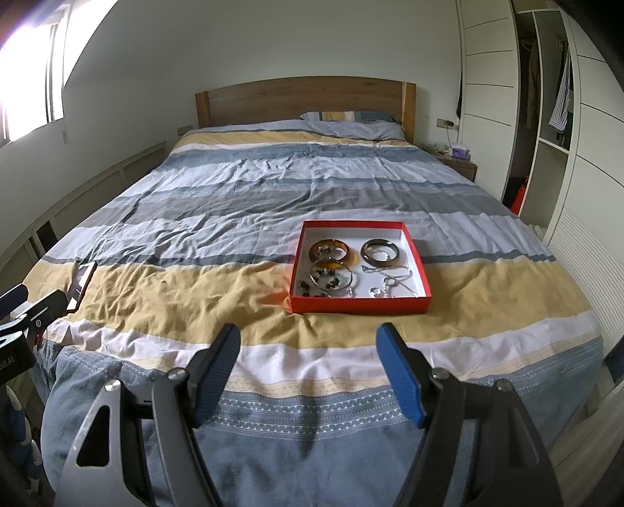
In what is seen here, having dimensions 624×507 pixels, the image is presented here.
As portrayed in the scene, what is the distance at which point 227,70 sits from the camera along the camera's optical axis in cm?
144.7

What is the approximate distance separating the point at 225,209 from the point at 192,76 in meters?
1.897

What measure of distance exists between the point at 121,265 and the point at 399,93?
2.105 m

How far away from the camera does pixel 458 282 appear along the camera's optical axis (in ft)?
1.206

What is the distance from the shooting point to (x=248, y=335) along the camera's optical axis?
306mm

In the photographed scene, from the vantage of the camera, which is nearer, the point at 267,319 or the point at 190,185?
the point at 267,319

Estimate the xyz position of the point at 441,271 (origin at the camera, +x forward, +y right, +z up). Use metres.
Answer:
(0.392, 0.244, -0.016)

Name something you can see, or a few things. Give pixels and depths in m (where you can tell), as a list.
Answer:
- red tray (361, 305): 0.320 m
- bed (273, 187): 0.726 m
- tangled silver chain (385, 280)
- amber bangle (330, 250)
- dark bangle (380, 252)

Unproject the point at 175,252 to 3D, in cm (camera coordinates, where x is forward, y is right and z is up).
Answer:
(46.6, -29.2, 2.3)

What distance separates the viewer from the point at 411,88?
1427 millimetres

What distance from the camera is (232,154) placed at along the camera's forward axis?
1.207 meters

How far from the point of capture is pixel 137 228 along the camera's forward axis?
1.853ft

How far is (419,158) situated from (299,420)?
123.3 centimetres

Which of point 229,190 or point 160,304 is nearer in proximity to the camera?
point 160,304

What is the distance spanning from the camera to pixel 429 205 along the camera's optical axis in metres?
0.599

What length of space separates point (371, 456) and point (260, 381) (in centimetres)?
15.0

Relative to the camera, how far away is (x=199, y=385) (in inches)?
2.70

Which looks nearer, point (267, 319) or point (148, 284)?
point (267, 319)
